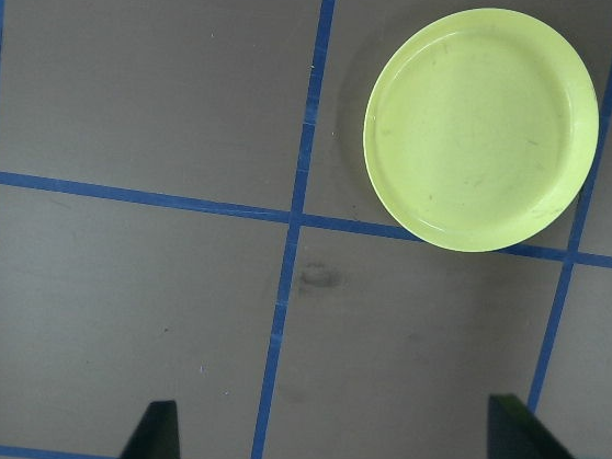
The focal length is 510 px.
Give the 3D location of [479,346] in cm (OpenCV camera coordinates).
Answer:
(15.2, 10.2, 44.9)

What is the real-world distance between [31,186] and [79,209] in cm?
4.0

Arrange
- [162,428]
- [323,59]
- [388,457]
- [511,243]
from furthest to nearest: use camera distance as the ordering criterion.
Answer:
[388,457]
[511,243]
[323,59]
[162,428]

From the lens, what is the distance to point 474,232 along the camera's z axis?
420mm

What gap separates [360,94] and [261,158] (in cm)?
9.2

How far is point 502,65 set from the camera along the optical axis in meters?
0.40

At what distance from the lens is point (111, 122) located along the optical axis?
1.267 feet

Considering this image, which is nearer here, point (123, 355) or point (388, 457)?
point (123, 355)

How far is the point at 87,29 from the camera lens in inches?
14.60

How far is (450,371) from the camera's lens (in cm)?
45.2

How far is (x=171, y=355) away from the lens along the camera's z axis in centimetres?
42.9

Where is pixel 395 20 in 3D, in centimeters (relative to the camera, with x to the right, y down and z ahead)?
(6.8, -16.0, 38.7)

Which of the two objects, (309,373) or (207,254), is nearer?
(207,254)

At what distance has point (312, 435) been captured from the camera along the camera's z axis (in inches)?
17.89

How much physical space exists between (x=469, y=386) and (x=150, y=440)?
1.284ft

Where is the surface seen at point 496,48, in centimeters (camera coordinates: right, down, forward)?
(14.7, -14.0, 39.3)

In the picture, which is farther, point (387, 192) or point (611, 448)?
point (611, 448)

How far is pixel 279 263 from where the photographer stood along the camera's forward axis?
0.42 metres

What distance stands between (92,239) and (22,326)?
9.7 centimetres

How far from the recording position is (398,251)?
0.42 m

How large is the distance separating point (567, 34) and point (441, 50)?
102mm

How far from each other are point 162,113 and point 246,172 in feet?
0.26

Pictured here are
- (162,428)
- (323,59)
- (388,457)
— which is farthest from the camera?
(388,457)
